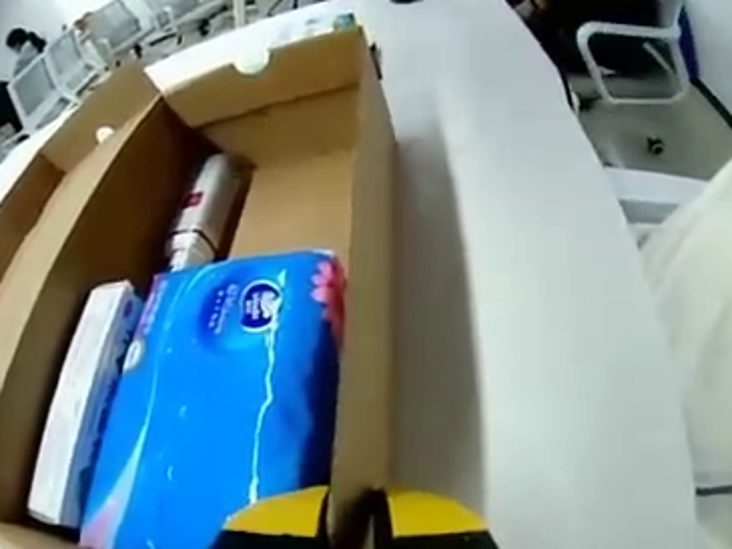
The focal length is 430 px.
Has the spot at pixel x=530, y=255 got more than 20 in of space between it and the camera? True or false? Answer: false
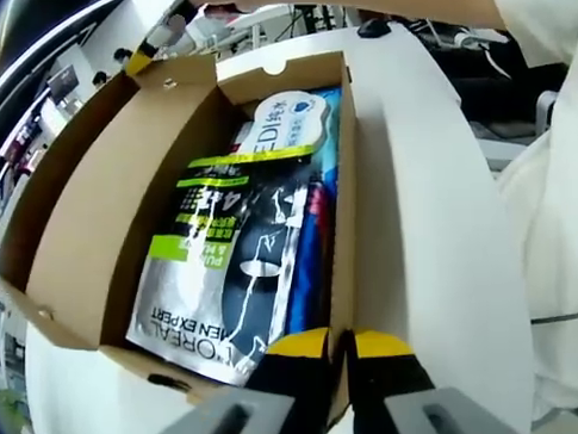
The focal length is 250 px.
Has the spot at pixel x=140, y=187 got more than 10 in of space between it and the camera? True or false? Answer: false
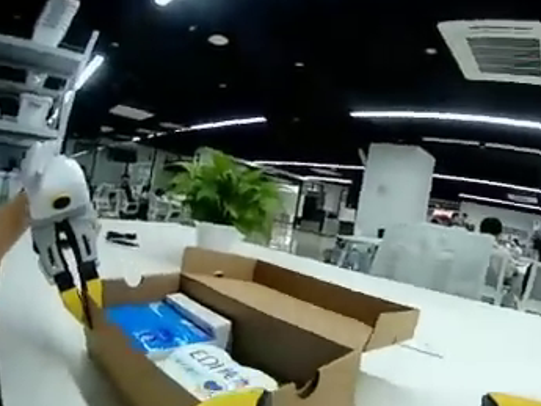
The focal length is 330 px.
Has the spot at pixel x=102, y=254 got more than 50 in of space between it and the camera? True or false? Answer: false
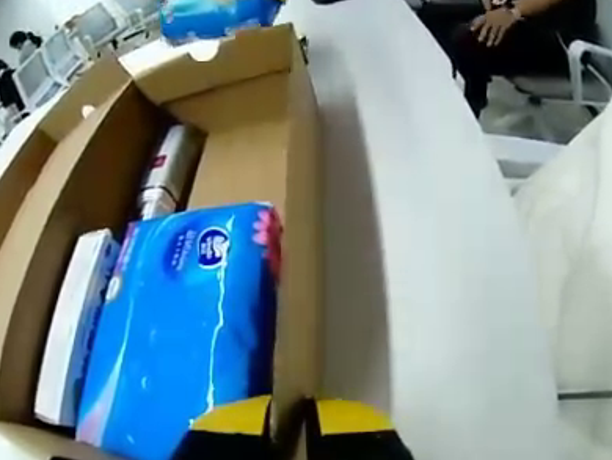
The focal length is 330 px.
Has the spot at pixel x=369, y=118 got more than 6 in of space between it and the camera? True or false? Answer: true
